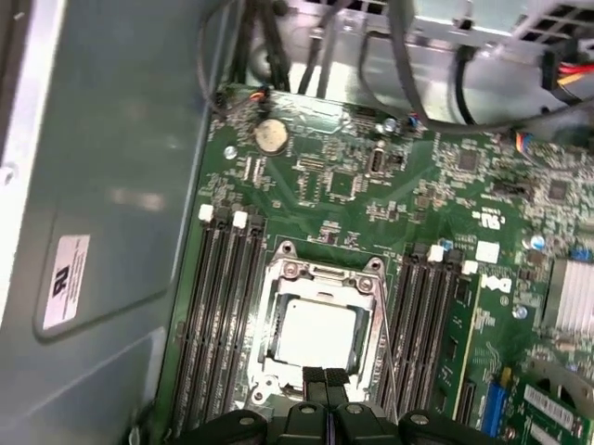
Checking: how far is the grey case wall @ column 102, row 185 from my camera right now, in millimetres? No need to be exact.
132
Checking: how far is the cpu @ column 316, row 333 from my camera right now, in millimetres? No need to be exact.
220
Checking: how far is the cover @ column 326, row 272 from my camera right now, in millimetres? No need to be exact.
222
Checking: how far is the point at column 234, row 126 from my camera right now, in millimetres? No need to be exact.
231
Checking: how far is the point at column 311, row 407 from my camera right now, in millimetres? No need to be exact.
113
